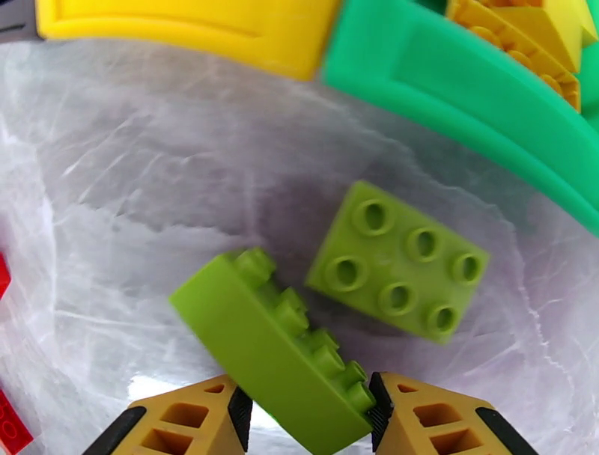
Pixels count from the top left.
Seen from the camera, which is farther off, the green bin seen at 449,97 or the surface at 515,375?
The surface at 515,375.
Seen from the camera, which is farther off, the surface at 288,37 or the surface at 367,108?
The surface at 367,108.
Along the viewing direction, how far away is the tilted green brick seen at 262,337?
~70 millimetres.
